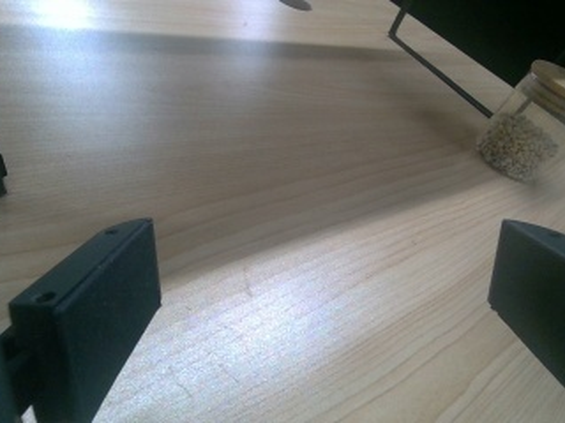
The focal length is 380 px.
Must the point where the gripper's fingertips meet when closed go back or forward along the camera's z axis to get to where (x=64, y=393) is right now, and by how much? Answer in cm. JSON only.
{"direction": "back", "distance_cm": 5.5}

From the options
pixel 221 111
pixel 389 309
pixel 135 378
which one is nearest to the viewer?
pixel 135 378

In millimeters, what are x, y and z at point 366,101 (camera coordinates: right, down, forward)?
(59, -78, 269)

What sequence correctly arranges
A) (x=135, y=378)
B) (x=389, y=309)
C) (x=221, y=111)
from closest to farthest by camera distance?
(x=135, y=378) → (x=389, y=309) → (x=221, y=111)

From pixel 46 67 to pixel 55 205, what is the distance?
9.4 cm

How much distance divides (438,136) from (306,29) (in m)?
0.163

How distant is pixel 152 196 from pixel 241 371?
7.4 centimetres

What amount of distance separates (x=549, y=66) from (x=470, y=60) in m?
0.217

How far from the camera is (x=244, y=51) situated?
0.268m

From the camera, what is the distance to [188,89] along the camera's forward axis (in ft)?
0.690

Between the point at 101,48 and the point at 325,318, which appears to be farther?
the point at 101,48

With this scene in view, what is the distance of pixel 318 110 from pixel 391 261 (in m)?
0.117

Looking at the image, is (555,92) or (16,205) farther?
(555,92)

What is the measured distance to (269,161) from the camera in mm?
185

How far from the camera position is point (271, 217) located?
0.158 meters

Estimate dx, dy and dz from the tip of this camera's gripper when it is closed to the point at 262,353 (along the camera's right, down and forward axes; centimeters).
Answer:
(-1.8, 3.5, 0.2)

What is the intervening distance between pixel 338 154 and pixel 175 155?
0.087 meters

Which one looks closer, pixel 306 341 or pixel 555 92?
pixel 306 341

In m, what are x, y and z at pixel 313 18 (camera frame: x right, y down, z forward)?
(0.030, -0.189, 0.373)

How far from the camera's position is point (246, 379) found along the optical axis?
10.9 centimetres

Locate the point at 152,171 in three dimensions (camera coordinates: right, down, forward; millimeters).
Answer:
(-53, -16, 157)

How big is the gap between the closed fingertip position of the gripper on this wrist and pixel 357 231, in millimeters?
58

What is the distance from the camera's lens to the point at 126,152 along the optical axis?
0.527 feet

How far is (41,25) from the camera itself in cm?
21.5

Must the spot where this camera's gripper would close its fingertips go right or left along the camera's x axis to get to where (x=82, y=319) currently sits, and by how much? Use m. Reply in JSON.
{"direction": "left", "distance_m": 0.044}

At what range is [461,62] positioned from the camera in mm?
424

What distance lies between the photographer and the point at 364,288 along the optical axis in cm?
14.6
